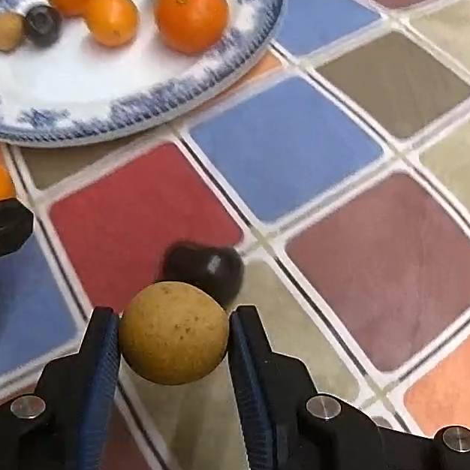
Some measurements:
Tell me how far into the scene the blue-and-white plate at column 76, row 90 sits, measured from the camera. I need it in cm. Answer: 24.8
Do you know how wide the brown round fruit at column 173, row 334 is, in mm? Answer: 26
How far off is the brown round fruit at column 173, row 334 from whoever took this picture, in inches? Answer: 3.9
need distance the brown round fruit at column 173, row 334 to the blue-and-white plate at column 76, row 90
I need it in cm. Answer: 18.1
